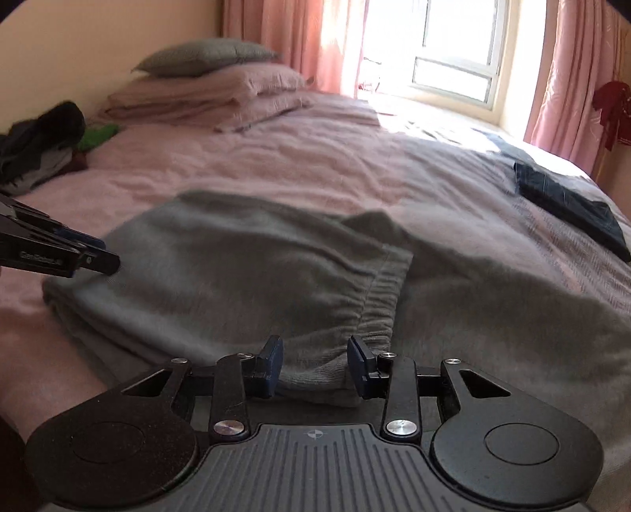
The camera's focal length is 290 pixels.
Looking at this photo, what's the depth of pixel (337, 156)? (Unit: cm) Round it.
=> About 45 cm
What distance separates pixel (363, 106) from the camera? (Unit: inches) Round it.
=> About 34 in
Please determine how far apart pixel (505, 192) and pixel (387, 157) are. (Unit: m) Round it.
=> About 0.22 m
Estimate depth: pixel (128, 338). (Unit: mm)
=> About 141 mm
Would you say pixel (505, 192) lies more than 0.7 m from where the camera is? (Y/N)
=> N
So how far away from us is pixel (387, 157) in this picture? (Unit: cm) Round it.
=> About 47 cm
